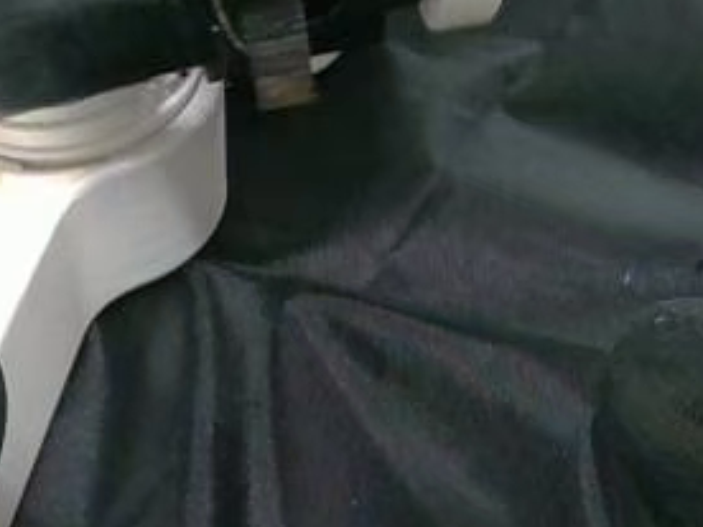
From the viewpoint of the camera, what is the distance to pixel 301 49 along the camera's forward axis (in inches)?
6.40

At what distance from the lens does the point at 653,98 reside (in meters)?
0.232

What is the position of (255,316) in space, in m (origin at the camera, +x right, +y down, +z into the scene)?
(-0.017, 0.009, 0.179)

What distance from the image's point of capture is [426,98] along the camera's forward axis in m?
0.230

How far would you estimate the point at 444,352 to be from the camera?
0.176 meters

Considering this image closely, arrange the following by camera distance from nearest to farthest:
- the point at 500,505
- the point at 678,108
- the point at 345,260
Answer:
1. the point at 500,505
2. the point at 345,260
3. the point at 678,108

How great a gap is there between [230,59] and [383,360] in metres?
0.055

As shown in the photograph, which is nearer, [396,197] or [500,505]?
[500,505]

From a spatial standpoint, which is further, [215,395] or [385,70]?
[385,70]

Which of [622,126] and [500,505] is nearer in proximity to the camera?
[500,505]

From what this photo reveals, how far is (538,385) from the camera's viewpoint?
175 millimetres

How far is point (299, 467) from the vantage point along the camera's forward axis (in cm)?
16.3

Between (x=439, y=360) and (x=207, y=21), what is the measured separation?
2.64 inches

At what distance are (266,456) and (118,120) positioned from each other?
62mm

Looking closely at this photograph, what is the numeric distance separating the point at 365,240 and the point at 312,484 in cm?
5.4

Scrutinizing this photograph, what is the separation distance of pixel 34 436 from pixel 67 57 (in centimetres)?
6.2

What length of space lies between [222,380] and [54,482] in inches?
1.27

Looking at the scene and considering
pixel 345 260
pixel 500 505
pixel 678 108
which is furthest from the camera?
pixel 678 108

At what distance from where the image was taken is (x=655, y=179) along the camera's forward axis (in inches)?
8.51

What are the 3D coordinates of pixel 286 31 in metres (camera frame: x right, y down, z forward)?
(-0.010, -0.035, 0.159)

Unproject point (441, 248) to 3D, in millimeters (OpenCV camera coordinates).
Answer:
(17, -3, 198)

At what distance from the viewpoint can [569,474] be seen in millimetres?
167

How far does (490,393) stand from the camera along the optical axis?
17.2cm
